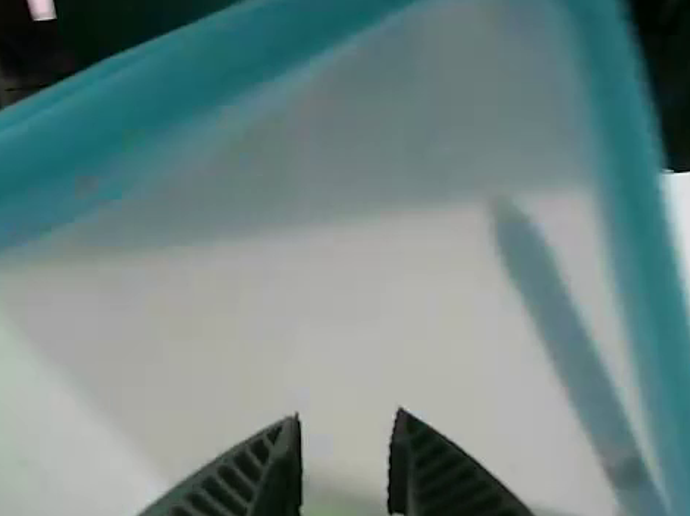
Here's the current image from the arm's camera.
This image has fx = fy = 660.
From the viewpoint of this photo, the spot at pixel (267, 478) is 11.0 centimetres away.
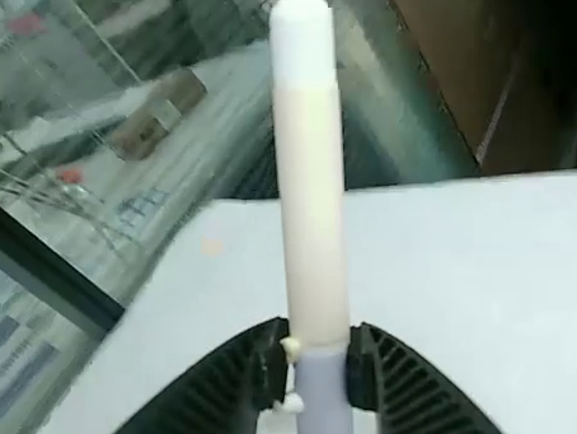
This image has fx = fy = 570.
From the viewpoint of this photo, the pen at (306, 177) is 12.0 centimetres away.
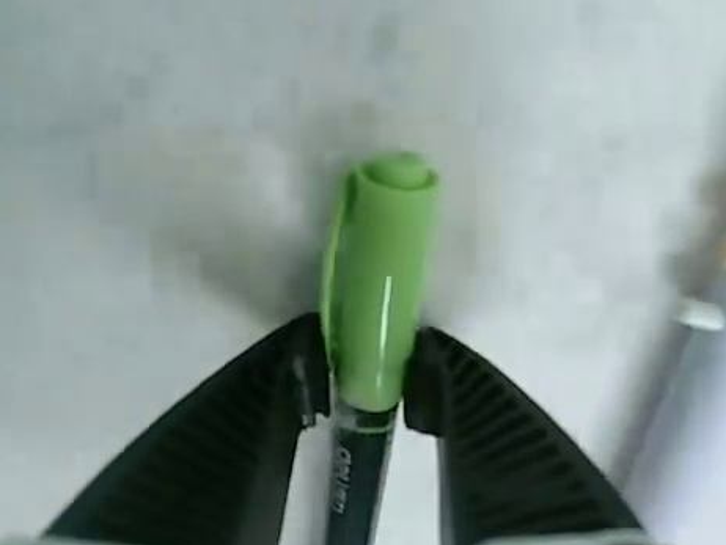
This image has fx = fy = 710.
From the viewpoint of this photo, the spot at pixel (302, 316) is 13.0 centimetres away.
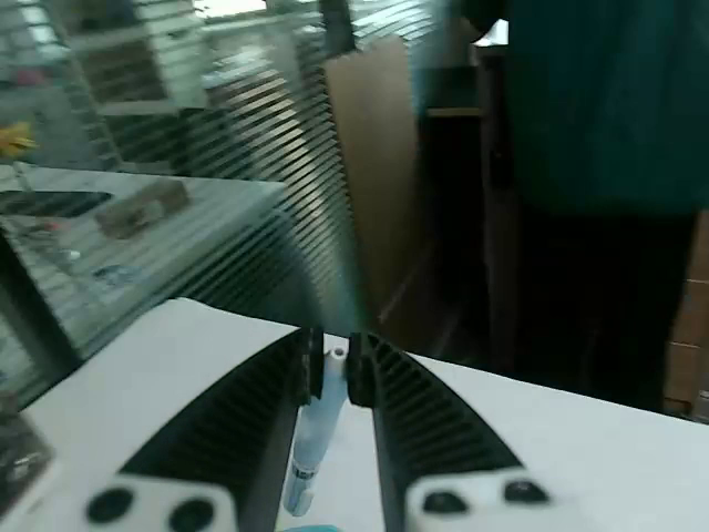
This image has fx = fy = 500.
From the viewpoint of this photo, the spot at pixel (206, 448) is 8.8 centimetres away.
